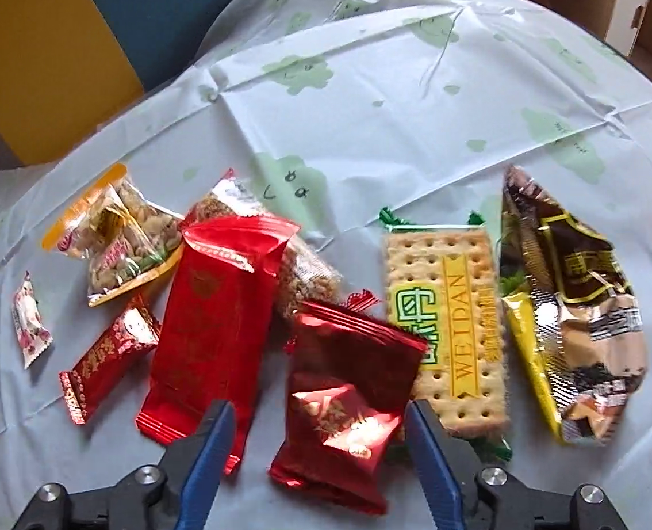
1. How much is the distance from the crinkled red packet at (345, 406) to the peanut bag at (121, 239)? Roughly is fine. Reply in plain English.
About 16 cm apart.
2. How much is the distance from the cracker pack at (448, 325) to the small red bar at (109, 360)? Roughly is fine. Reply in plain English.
About 17 cm apart.
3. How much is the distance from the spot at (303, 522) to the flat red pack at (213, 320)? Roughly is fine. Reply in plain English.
About 10 cm apart.
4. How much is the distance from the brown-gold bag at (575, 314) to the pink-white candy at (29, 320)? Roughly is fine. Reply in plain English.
About 32 cm apart.
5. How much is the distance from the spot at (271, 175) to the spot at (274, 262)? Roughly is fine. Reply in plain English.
About 8 cm apart.
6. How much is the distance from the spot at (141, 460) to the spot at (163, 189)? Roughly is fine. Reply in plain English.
About 17 cm apart.
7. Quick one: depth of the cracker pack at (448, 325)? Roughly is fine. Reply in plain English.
About 13 cm from the camera.
